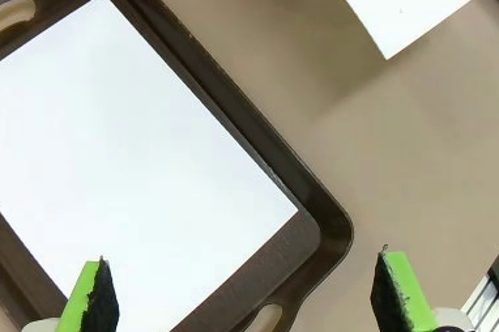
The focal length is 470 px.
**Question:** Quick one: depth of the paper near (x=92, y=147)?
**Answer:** around 16.4 inches

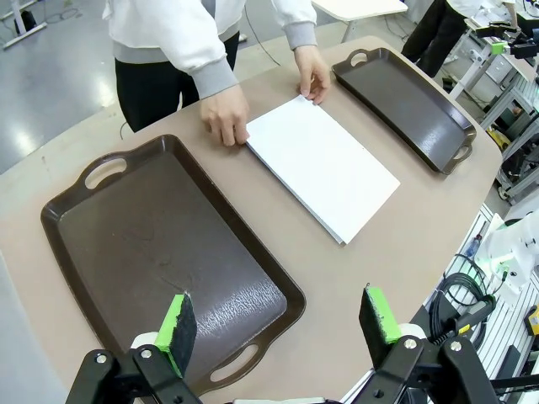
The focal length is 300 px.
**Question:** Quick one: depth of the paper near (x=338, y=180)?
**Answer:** around 22.8 inches

